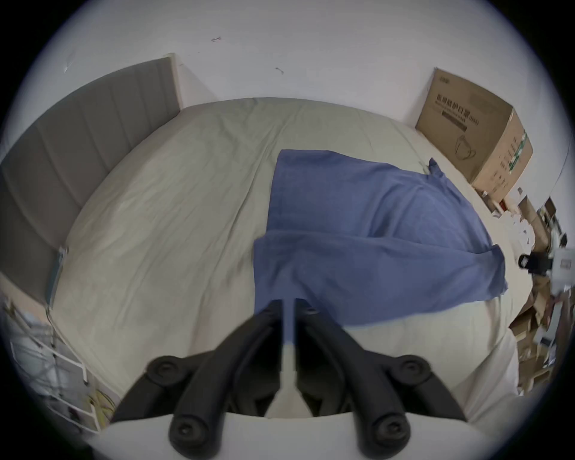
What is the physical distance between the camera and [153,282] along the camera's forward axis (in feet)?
0.580

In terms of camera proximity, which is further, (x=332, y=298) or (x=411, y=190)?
(x=411, y=190)

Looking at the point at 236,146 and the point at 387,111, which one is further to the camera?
the point at 387,111

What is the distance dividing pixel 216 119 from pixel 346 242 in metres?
0.613

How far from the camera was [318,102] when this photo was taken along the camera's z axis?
72.6cm

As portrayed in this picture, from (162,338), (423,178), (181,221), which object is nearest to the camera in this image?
(162,338)

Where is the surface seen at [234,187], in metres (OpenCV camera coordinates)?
(-0.094, -0.078, 0.288)

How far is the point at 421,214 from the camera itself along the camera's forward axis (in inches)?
11.29

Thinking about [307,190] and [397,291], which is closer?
[397,291]

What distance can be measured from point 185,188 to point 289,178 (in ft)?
0.658

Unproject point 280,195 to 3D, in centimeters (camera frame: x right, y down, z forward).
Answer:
(-1.2, -5.9, 27.8)

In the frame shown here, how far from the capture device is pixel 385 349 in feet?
0.492

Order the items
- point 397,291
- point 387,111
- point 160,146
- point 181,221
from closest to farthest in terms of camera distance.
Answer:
point 397,291 → point 181,221 → point 160,146 → point 387,111

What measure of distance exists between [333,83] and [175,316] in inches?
43.41

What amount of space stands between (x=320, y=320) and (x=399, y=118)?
1.247 metres

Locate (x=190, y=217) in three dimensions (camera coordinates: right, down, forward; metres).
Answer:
(-0.155, -0.022, 0.244)

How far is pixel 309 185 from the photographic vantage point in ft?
0.974

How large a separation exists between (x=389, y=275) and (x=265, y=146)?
0.371 m

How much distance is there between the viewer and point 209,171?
1.029ft

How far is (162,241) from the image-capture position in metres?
0.215

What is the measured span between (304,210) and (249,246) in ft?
0.328

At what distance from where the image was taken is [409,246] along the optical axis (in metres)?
0.238

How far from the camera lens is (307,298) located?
0.185 meters
